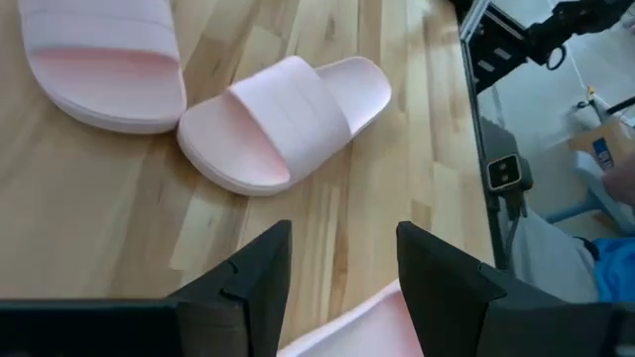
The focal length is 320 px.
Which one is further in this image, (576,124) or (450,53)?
(576,124)

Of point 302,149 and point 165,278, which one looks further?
point 302,149

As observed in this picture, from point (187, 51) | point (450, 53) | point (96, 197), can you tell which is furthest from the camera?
point (450, 53)

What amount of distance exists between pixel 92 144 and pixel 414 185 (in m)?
0.323

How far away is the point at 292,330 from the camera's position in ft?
0.829

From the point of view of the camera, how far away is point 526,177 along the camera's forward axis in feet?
1.356

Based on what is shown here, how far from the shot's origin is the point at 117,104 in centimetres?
22.9

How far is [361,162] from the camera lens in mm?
363

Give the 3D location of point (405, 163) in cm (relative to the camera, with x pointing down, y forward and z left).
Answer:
(-2.3, 39.7, -10.6)

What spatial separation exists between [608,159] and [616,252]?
216.9 centimetres

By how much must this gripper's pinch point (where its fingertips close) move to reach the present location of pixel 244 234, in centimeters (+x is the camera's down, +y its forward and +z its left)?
(2.5, 15.6, 7.2)

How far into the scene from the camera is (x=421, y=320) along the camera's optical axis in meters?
0.086

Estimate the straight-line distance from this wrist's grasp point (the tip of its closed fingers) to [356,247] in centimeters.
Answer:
21.0

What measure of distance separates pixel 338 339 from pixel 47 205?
23.4 cm

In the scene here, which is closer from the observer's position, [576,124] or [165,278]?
[165,278]

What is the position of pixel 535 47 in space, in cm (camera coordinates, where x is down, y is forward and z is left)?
(-31.3, 74.1, -50.2)

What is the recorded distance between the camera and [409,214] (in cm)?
36.5

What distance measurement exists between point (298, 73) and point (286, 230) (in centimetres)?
20.8

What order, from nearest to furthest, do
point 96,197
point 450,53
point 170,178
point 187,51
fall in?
point 96,197 < point 170,178 < point 187,51 < point 450,53

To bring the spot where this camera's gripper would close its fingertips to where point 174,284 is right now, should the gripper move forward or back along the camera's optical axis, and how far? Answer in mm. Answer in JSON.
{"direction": "forward", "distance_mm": 117}

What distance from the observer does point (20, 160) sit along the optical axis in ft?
0.696

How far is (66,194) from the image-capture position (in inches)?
8.54

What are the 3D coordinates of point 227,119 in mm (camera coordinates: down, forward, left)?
(-52, 268, 77)

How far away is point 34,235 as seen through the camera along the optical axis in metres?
0.200

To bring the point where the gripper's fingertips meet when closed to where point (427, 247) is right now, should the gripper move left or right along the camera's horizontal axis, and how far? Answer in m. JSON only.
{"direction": "right", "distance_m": 0.018}

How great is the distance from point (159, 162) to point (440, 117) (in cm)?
38.5

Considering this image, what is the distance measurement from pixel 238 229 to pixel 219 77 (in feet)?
0.509
